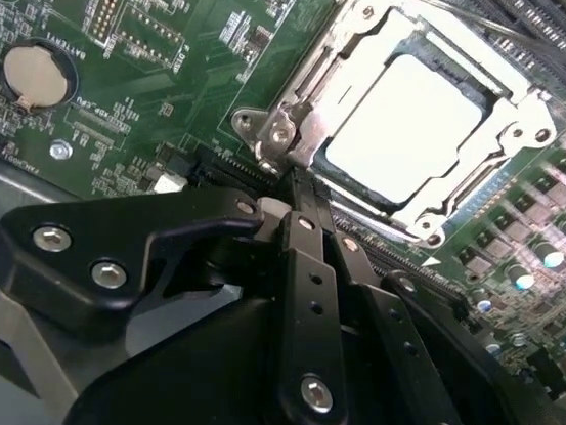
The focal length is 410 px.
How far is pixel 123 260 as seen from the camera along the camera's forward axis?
76 mm

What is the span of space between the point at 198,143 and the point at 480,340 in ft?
0.55

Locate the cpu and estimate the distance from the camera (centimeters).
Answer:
[401, 122], 14.0 centimeters

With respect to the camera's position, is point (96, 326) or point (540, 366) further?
point (540, 366)

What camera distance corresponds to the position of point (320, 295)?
0.297 feet

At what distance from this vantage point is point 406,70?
0.430 feet

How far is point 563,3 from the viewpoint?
5.04 inches

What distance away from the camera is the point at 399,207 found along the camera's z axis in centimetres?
16.1

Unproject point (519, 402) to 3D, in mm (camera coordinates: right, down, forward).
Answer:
(52, 42, 89)

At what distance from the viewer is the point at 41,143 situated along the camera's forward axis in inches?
5.85

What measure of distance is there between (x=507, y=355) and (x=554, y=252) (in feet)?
0.25

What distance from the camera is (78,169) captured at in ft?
0.51

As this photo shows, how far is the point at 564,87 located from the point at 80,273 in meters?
0.16

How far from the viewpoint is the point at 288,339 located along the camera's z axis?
2.87 inches

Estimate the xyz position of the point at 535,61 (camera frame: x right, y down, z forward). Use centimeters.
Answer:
(8.5, -5.1, 13.8)

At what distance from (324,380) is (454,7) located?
0.393 ft

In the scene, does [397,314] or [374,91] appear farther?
[374,91]

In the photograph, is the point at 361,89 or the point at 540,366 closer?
the point at 361,89
